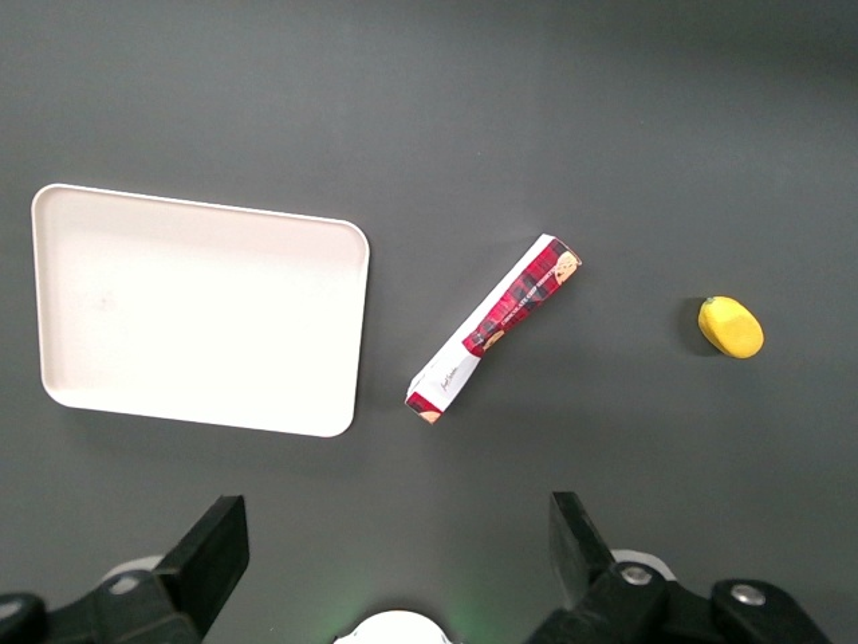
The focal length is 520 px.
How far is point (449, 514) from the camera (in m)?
0.65
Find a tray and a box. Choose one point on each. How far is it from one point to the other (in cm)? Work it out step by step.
Tray: pixel (201, 310), depth ≈ 59.0 cm
Box: pixel (492, 328), depth ≈ 55.2 cm
Offset in the image plane ≈ 32.7 cm
Depth offset = 59.0 − 55.2 = 3.8 cm
Distance = √(offset in the image plane² + depth offset²) = √(32.7² + 3.8²) = 32.9 cm
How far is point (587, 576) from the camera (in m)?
0.11
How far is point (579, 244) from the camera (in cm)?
59.0
